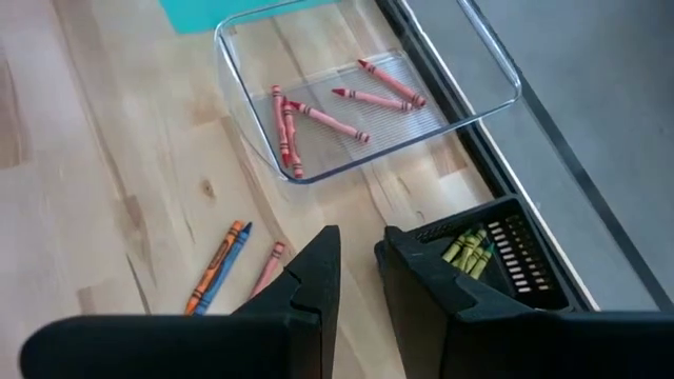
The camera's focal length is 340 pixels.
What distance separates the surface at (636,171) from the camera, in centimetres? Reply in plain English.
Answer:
The distance from the camera to the surface at (636,171) is 153.2 centimetres.
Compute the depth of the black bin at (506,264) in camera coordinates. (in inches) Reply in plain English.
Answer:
In camera coordinates, the black bin at (506,264) has a depth of 13.7 inches.
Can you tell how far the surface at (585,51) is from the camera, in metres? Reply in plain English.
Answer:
From the lens, the surface at (585,51) is about 1.730 metres away.
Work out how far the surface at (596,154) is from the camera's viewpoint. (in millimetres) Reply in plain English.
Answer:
Along the camera's viewing axis, the surface at (596,154) is 1527 millimetres out.
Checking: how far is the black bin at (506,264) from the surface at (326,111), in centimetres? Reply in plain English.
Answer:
The distance from the black bin at (506,264) to the surface at (326,111) is 24.6 centimetres.
